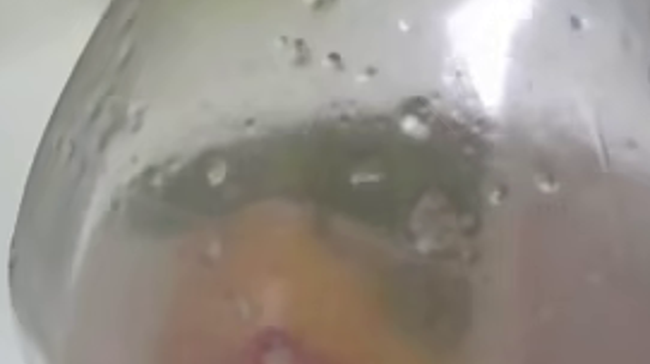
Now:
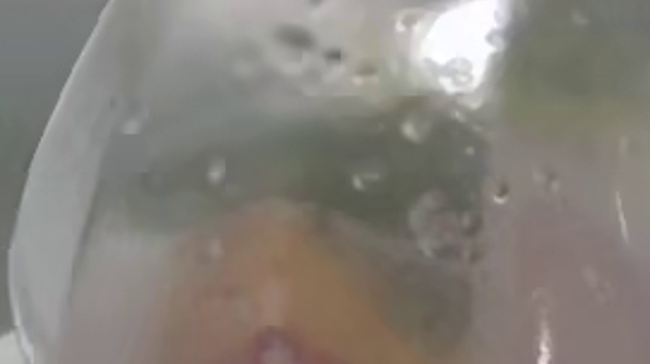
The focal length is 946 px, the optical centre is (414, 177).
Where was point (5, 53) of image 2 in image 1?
out of view
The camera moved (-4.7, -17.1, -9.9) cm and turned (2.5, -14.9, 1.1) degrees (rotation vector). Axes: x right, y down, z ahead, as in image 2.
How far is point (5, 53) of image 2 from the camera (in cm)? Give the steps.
In image 1: out of view, so can't triangulate
Depth ≈ 34.4 cm
